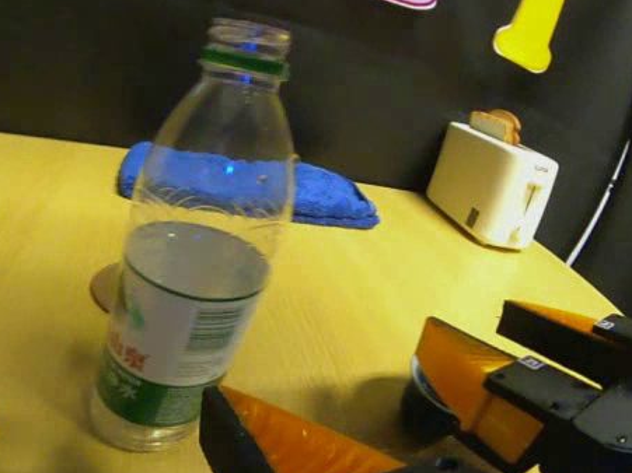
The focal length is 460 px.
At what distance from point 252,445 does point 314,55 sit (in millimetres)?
589

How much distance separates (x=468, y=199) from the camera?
28.75 inches

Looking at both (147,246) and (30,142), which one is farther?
(30,142)

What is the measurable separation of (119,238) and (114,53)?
302 millimetres

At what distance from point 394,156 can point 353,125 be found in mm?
109

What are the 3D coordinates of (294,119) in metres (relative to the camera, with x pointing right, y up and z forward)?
(-0.024, 0.193, 0.650)

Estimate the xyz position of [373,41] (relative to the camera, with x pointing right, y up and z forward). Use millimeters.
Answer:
(110, 308, 607)

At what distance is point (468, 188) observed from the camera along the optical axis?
0.731 meters

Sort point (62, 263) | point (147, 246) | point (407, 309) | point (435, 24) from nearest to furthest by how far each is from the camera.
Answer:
point (147, 246) → point (62, 263) → point (407, 309) → point (435, 24)

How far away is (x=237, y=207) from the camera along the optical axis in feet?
0.472

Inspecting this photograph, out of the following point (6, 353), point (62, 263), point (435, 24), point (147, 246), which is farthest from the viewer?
point (435, 24)

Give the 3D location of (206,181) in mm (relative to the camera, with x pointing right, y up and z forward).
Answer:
(-35, 20, 139)

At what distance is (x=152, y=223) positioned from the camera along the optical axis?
14.4 centimetres

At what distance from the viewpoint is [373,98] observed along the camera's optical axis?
2.202ft

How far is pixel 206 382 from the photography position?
0.183m

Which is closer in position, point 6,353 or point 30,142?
point 6,353

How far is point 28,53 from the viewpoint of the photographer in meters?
0.446

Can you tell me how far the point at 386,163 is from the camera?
2.497 ft

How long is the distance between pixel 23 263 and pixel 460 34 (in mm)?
714

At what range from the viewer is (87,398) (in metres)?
0.221

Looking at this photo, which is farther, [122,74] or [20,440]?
[122,74]

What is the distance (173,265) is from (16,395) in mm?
155

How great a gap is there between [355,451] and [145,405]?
0.345 ft
